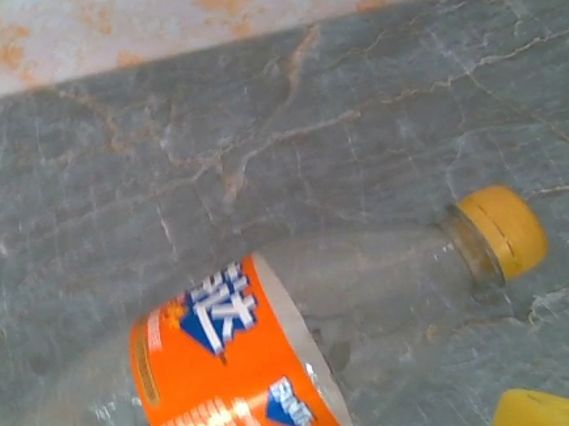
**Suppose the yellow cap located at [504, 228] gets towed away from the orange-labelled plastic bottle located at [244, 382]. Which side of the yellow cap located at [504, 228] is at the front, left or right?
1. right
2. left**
1

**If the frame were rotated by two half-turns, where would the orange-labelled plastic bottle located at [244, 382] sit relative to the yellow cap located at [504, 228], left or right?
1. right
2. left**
2

